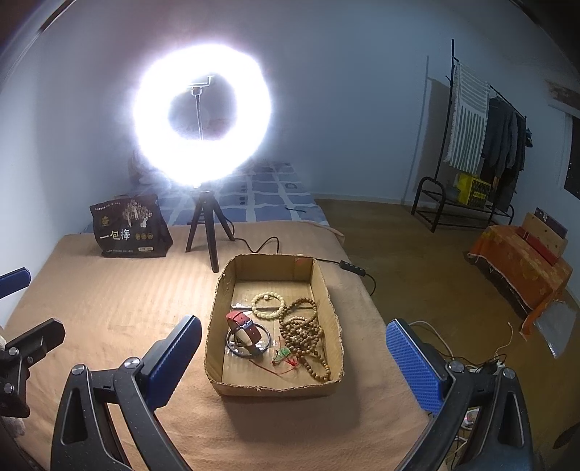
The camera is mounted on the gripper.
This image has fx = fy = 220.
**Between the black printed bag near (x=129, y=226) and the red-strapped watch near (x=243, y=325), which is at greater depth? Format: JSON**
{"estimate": "black printed bag"}

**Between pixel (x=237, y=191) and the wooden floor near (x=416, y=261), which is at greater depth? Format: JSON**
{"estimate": "wooden floor near (x=416, y=261)"}

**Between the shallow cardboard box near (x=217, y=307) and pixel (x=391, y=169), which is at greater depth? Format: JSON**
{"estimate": "pixel (x=391, y=169)"}

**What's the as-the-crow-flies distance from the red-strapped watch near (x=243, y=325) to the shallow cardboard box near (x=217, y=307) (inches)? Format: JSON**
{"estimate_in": 2.4}

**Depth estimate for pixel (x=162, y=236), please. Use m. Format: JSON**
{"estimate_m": 0.487}

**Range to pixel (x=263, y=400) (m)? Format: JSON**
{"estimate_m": 0.254}

